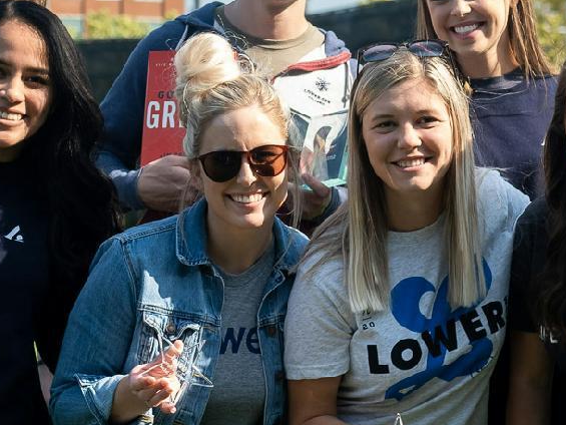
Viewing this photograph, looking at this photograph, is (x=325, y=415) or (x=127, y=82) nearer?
(x=325, y=415)

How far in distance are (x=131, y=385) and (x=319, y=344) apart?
486mm

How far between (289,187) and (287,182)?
0.07 metres

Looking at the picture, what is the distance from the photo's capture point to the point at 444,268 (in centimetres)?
364

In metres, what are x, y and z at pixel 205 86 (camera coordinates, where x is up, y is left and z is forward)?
(0.31, 0.19, 3.70)

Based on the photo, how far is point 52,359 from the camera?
3.80 m

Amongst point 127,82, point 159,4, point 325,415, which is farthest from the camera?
point 159,4

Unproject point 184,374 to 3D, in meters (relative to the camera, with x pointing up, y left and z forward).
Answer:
(-0.39, 0.23, 3.51)

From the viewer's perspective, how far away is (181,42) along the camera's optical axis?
13.9 feet

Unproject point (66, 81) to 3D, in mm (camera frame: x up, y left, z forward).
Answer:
(334, 552, 3776)

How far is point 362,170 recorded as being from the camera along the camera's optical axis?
144 inches

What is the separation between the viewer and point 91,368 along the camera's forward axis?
3.53 metres

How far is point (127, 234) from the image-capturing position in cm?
368

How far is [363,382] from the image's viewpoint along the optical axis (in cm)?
356

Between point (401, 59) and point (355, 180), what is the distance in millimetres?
334

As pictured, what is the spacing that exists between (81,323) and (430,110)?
1.00m

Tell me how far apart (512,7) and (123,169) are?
1.24m

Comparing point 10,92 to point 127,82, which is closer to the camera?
point 10,92

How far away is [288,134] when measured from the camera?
12.3ft

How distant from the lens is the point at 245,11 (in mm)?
4320

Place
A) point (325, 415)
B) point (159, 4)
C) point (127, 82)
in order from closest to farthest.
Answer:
1. point (325, 415)
2. point (127, 82)
3. point (159, 4)

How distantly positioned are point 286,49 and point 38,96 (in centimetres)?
86

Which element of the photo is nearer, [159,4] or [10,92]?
[10,92]
